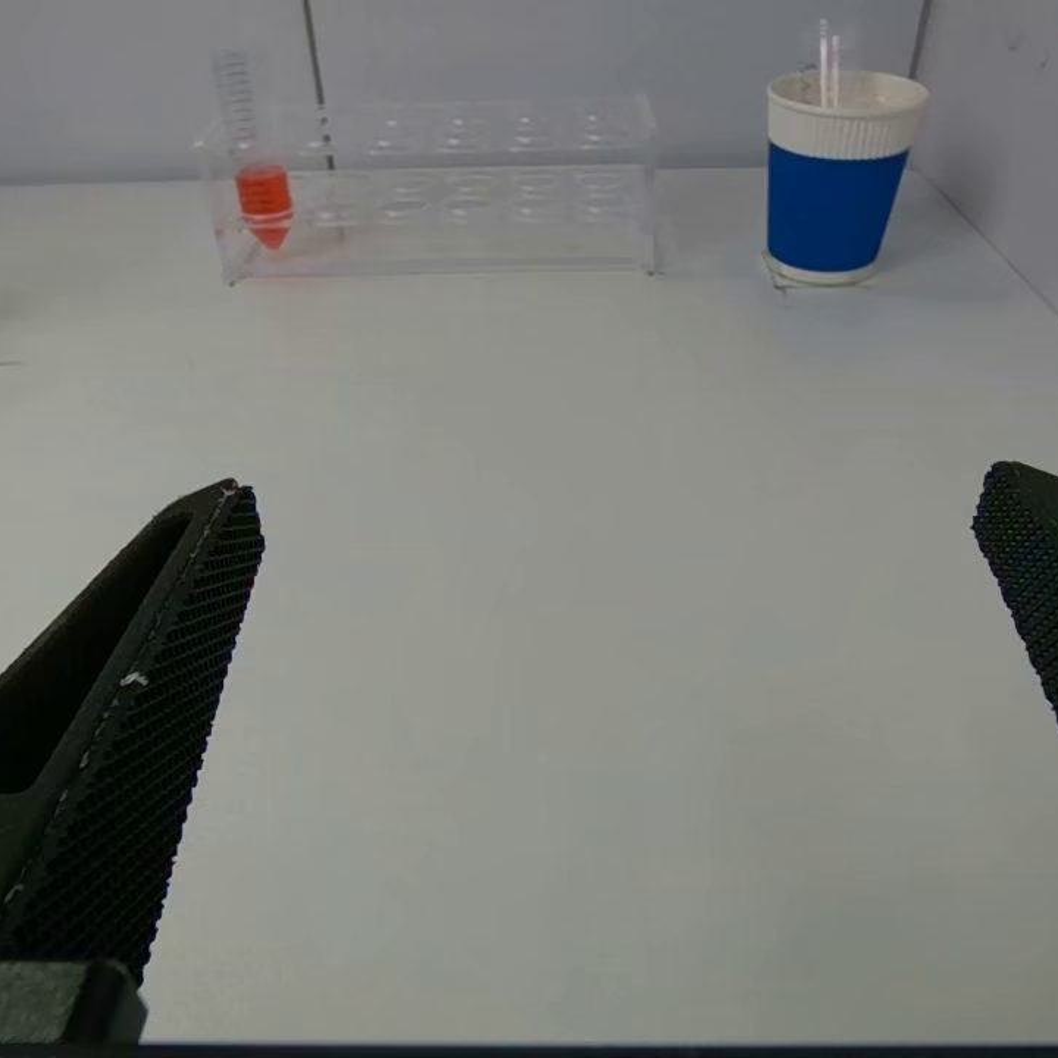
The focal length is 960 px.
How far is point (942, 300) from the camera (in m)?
0.49
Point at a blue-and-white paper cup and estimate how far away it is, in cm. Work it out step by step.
Pixel: (835, 144)
Endpoints: (769, 177), (900, 177)
Span in the image = 900 - 769 = 131 px
Real span ≈ 6.3 cm
Distance from the camera = focal length · real span / span in the image = 960 · 6.3 / 131 = 46.2 cm
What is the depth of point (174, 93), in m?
0.64
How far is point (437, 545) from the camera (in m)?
0.34
